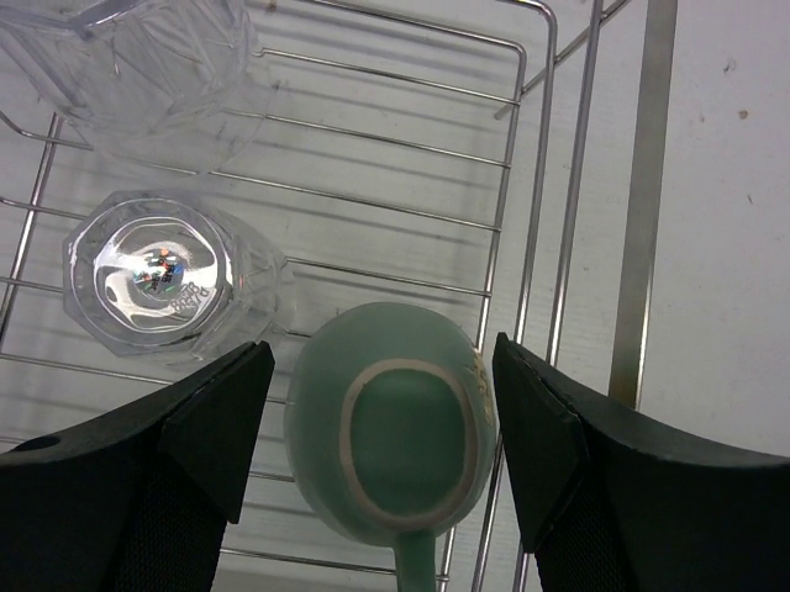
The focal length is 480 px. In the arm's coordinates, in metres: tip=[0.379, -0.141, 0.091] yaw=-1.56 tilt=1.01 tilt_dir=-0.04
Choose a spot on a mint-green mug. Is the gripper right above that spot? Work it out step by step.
Mint-green mug: pixel (395, 426)
Spot straight below the gripper: (376, 379)
Gap right in the picture ≈ 0.006 m
Gap up in the picture ≈ -0.013 m
Picture right, in the arm's axes = (cos(yaw), sin(yaw)) = (cos(-1.56), sin(-1.56)) = (0.011, -1.000)
Picture up, in the arm's axes = (-sin(yaw), cos(yaw)) = (1.000, 0.011)
Move = gap right × picture right + gap up × picture up = 0.006 × (0.011, -1.000) + (-0.013) × (1.000, 0.011) = (-0.013, -0.006) m
Target = tip + move = (0.379, -0.141) + (-0.013, -0.006) = (0.366, -0.147) m
Length of the move = √((-0.013)² + (-0.006)²) = 0.014 m
Lined up (within 0.02 m)? 0.014 < 0.02, so yes
